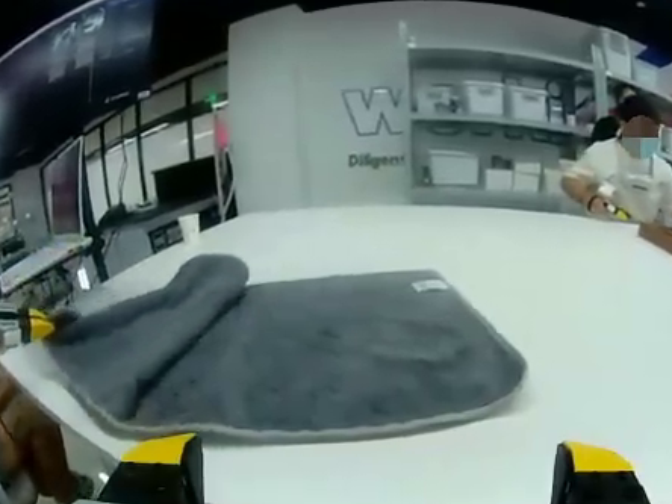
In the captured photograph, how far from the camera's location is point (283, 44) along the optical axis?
101.38 inches

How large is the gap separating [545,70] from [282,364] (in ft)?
9.69

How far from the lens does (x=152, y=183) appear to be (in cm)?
389.5

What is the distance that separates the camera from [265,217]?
4.146 feet

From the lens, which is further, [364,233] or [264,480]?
[364,233]

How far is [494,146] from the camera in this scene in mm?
2502

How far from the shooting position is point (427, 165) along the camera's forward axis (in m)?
2.44

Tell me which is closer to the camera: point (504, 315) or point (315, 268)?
point (504, 315)

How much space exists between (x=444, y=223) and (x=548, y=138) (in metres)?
2.35

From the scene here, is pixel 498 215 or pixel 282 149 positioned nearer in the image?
pixel 498 215

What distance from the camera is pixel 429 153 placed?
2367 millimetres

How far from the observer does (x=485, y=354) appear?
28.4cm

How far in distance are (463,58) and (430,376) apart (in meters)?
2.61

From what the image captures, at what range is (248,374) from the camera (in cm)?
29.0

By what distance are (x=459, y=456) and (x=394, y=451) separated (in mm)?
49

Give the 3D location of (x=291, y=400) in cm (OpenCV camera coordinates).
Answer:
(-4.1, 12.6, 25.3)

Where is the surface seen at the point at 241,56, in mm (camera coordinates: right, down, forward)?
(-956, -1937, 2628)
